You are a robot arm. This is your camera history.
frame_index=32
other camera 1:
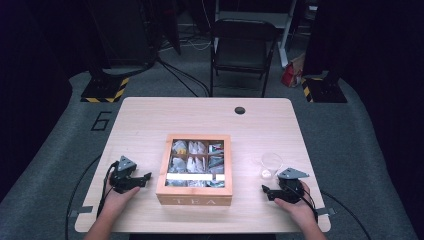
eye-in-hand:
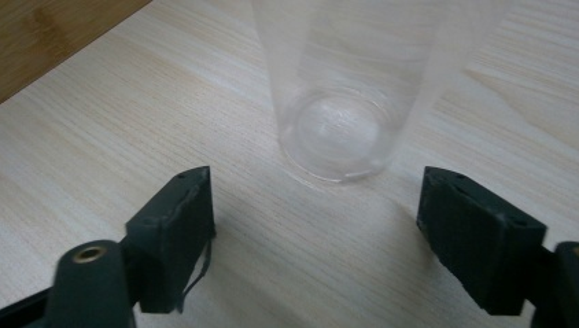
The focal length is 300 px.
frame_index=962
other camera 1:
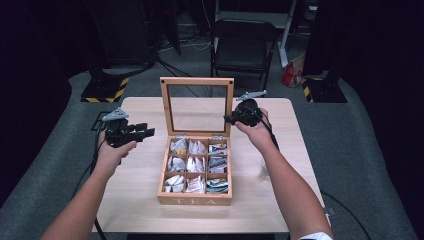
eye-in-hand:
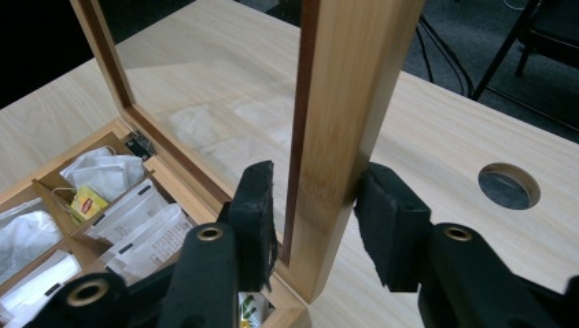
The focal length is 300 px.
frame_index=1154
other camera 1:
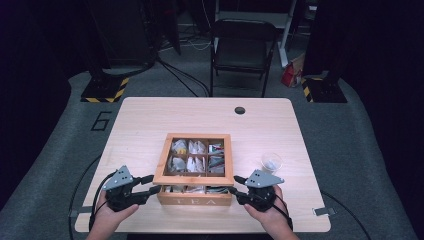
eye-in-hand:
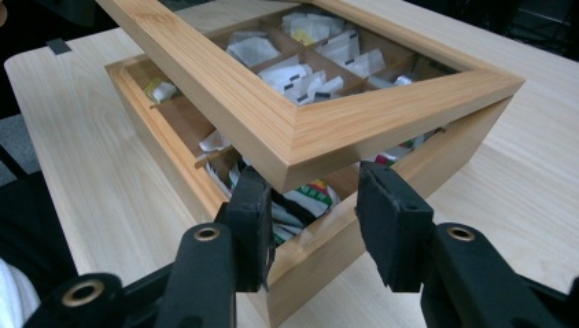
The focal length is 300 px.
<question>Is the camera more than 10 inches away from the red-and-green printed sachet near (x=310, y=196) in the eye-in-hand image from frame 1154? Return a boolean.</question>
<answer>false</answer>
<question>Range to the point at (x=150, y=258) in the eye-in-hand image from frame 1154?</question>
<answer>8.3 inches.</answer>
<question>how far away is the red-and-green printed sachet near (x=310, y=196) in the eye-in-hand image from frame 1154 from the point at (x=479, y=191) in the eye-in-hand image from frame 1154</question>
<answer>Best guess: 7.2 inches.</answer>
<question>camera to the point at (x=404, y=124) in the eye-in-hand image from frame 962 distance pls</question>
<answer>It's 12.8 inches away.</answer>
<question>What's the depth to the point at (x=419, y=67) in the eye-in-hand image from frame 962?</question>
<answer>50.6 inches.</answer>
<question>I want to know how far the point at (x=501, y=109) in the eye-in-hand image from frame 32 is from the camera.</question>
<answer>Close to 5.0 inches.</answer>
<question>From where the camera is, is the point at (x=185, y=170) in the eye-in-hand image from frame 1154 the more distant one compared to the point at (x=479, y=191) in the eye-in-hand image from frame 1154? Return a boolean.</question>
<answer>false</answer>
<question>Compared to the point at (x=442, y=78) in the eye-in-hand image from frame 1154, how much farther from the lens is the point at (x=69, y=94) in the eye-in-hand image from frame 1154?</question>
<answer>The point at (x=69, y=94) in the eye-in-hand image from frame 1154 is 5.9 inches farther back.</answer>
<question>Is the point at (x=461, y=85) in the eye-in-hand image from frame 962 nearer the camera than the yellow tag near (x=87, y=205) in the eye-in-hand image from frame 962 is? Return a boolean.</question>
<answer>false</answer>
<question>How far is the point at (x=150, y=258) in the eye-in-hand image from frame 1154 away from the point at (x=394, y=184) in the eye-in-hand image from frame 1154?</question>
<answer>That's roughly 7.5 inches.</answer>
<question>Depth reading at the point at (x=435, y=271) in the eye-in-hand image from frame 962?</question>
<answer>That's 2.7 inches.</answer>
